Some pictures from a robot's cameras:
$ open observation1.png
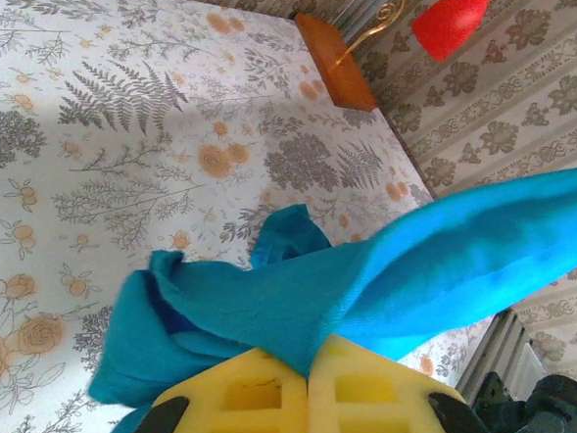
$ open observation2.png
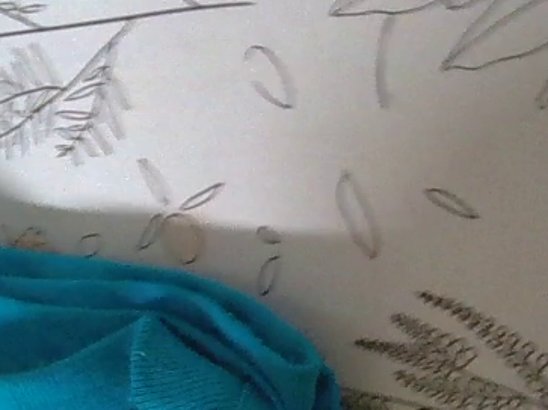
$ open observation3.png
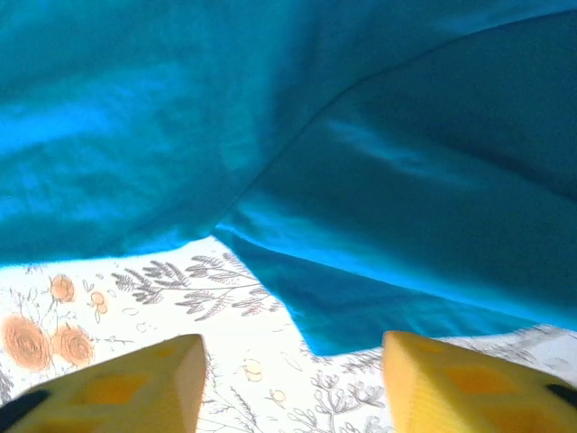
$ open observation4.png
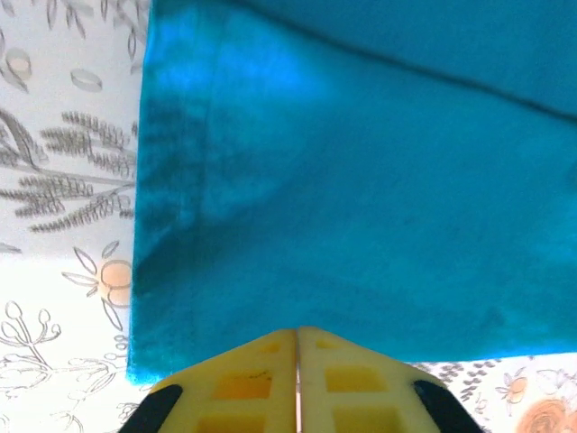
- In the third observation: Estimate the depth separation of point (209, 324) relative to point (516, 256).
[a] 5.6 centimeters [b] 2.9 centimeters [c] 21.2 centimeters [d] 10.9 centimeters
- [a] 5.6 centimeters
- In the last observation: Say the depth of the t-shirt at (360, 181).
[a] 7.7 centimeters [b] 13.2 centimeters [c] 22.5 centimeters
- [b] 13.2 centimeters
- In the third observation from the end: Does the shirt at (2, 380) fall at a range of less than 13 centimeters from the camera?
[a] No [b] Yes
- [b] Yes
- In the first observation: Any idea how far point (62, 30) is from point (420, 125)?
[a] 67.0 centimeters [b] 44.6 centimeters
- [a] 67.0 centimeters
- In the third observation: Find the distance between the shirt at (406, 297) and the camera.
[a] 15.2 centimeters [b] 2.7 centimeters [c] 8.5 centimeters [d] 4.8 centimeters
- [a] 15.2 centimeters
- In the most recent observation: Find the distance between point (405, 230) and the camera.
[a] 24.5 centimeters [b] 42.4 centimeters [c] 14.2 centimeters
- [c] 14.2 centimeters
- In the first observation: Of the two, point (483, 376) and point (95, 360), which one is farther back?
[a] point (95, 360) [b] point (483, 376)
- [b] point (483, 376)
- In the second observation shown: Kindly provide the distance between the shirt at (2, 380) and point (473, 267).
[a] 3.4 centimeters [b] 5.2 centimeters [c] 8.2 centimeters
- [c] 8.2 centimeters
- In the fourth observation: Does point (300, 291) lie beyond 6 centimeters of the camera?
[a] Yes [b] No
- [a] Yes
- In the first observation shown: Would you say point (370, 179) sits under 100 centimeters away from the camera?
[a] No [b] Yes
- [b] Yes
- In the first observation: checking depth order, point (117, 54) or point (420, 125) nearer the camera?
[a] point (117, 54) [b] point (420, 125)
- [a] point (117, 54)
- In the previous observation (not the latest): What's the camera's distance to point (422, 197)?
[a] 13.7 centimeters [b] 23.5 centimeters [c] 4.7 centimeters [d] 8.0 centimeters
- [a] 13.7 centimeters
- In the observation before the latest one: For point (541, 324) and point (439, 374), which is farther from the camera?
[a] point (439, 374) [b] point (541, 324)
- [b] point (541, 324)
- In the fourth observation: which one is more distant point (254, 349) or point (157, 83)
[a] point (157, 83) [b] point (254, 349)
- [a] point (157, 83)
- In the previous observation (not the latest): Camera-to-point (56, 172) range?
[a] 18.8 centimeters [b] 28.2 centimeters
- [a] 18.8 centimeters
